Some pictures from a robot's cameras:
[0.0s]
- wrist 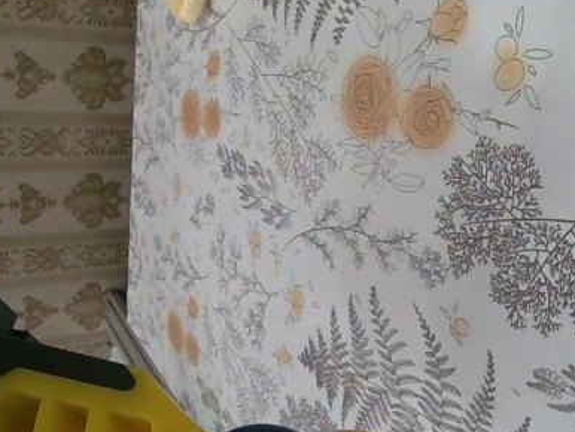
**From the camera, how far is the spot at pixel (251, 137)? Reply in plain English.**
38.9 cm.

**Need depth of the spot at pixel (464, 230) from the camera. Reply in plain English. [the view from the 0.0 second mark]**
The spot at pixel (464, 230) sits about 24.3 cm away.

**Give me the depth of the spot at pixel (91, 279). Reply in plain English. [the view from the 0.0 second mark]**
It's about 70.8 cm away.

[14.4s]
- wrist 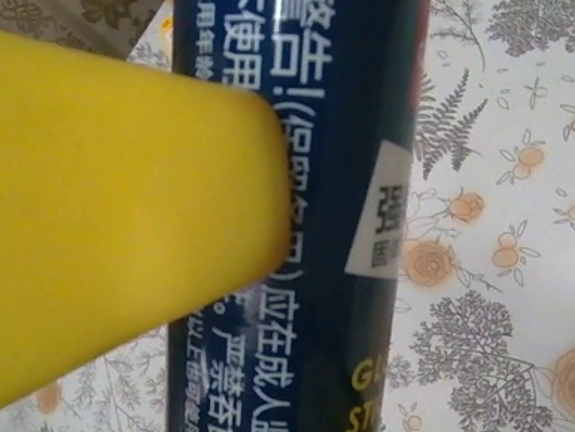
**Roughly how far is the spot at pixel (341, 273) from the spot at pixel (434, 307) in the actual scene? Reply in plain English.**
It comes to 29.4 cm.

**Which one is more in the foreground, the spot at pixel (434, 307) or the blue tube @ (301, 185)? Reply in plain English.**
The blue tube @ (301, 185), I think.

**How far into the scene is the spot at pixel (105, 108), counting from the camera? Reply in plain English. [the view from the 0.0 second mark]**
About 64.8 cm from the camera.

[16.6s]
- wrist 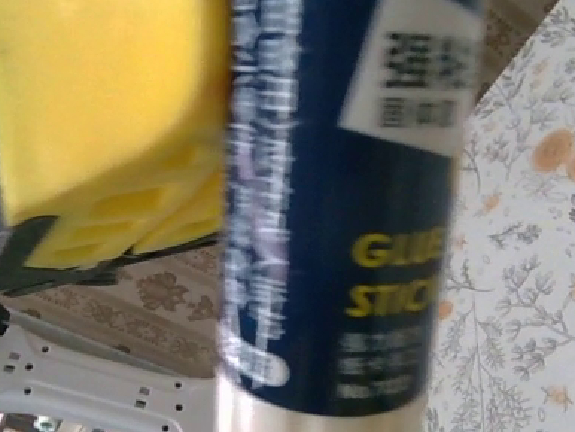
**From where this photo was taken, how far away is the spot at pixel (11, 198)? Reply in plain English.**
About 6.7 cm from the camera.

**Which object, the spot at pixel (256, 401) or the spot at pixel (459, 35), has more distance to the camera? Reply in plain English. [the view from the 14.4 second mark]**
That's the spot at pixel (459, 35).

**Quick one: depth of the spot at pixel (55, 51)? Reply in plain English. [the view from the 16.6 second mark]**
6.2 cm, roughly.

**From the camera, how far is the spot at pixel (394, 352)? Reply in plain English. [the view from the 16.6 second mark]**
Looks like 6.0 cm.

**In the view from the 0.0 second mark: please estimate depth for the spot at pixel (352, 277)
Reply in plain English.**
Looks like 30.8 cm.

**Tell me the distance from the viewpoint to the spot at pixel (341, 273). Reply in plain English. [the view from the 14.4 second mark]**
5.2 cm, roughly.

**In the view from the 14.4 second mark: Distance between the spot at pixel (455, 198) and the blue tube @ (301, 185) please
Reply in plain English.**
Best guess: 31.7 cm.

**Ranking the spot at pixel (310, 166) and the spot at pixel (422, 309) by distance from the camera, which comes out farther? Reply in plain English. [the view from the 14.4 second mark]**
It's the spot at pixel (422, 309).

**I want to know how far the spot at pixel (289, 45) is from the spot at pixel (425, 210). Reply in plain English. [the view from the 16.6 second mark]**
Around 2.0 cm.

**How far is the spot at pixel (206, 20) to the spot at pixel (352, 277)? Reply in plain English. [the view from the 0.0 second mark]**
Just about 23.6 cm.

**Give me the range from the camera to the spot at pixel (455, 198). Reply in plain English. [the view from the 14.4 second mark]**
The depth is 35.2 cm.

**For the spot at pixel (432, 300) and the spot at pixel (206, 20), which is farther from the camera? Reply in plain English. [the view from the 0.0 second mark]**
The spot at pixel (206, 20).

